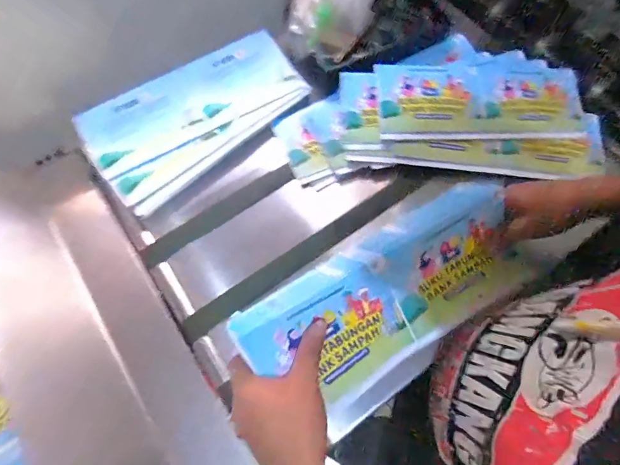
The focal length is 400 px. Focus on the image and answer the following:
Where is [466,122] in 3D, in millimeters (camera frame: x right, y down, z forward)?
(226, -158, 557)

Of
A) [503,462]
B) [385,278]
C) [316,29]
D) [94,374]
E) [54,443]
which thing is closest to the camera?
[503,462]

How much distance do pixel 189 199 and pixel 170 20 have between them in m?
0.41

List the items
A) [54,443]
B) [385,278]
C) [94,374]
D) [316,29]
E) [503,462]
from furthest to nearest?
[316,29] → [94,374] → [54,443] → [385,278] → [503,462]

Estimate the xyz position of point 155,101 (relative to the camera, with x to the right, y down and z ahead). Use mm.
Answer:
(-218, -186, 569)

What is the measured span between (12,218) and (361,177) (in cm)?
45.0

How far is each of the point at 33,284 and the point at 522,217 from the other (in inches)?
22.59

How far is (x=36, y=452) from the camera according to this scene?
44.1 cm

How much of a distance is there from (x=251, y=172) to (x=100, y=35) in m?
0.43

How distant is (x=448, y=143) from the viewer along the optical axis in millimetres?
553

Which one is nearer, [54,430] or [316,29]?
[54,430]

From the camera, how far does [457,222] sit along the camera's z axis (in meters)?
0.42

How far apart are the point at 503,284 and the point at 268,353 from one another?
26.5cm

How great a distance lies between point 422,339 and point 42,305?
442mm

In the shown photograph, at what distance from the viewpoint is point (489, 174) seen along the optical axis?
548 mm

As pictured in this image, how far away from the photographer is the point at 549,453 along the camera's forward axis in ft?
0.75

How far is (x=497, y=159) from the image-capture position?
55.0cm

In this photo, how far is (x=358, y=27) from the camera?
0.60m

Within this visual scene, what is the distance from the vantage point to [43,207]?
1.873 feet

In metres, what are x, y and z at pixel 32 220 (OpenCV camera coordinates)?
(-0.360, -0.017, 0.533)

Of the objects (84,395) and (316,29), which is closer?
(84,395)

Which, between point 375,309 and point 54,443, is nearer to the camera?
point 375,309

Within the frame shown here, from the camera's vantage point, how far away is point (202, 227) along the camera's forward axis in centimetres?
56.7
